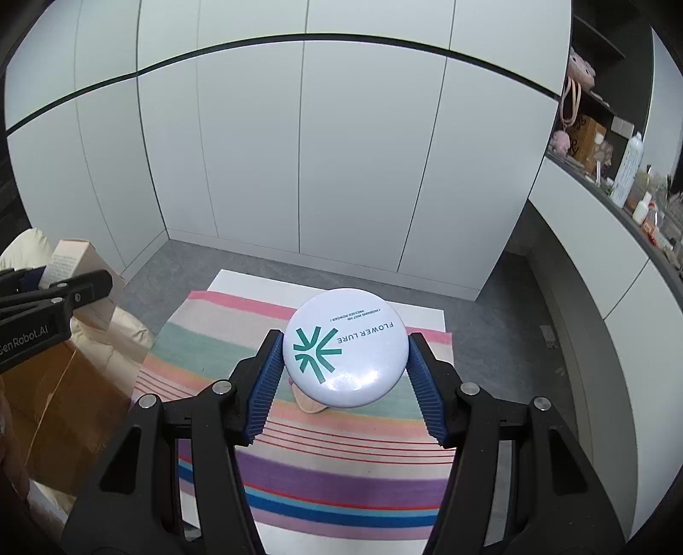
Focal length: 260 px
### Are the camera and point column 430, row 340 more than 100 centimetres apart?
No

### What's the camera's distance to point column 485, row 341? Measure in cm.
Around 104.1 centimetres

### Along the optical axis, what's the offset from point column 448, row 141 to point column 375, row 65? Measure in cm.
Around -11.8 centimetres

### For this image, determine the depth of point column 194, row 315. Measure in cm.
Around 49.5 centimetres

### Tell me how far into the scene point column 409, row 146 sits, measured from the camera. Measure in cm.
Around 82.1 centimetres

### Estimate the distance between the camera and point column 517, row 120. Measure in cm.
Around 64.5 centimetres

